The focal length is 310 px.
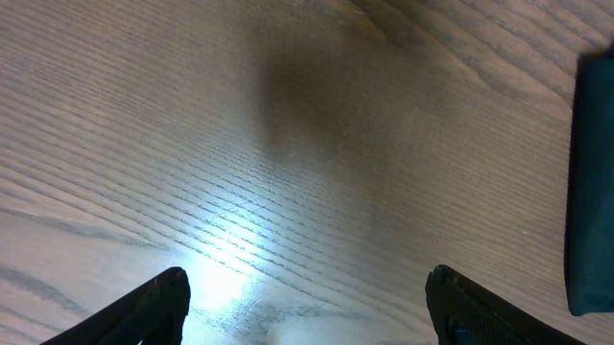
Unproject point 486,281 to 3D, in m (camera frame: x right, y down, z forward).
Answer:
(0.132, 0.081, 0.229)

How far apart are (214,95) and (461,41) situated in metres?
0.166

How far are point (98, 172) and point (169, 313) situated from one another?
158mm

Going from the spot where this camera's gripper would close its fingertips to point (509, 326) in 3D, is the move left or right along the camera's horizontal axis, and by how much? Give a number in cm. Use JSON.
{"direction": "right", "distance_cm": 3.9}

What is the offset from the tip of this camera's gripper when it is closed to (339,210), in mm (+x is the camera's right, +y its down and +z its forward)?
(22, -8, 119)

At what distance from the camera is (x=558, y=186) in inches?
8.77

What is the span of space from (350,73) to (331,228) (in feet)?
0.344

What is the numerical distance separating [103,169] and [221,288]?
11.1 centimetres

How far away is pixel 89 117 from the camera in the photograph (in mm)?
195

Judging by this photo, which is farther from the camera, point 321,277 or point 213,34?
point 321,277

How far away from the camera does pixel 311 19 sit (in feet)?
0.646

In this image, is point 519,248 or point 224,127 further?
point 519,248

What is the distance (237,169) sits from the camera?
0.676ft

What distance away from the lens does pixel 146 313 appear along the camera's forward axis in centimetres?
7.1

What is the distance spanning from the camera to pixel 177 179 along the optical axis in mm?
204

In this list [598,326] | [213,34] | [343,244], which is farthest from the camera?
[598,326]

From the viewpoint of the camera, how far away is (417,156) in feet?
0.699

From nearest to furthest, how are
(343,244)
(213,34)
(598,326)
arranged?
(213,34)
(343,244)
(598,326)

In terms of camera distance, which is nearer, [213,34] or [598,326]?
[213,34]

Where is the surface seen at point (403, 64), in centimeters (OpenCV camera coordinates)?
(6.2, -7.1, 20.4)

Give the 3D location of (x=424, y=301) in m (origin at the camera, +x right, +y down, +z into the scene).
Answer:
(0.085, 0.095, 0.228)

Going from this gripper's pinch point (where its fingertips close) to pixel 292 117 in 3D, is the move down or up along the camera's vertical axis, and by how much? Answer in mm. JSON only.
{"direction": "up", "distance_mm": 70}

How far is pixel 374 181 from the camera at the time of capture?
0.700 feet

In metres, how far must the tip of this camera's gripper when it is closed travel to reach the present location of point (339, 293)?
0.140

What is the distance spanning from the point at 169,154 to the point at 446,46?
0.195 m

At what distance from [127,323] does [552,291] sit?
28.6 cm

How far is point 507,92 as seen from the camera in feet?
0.693
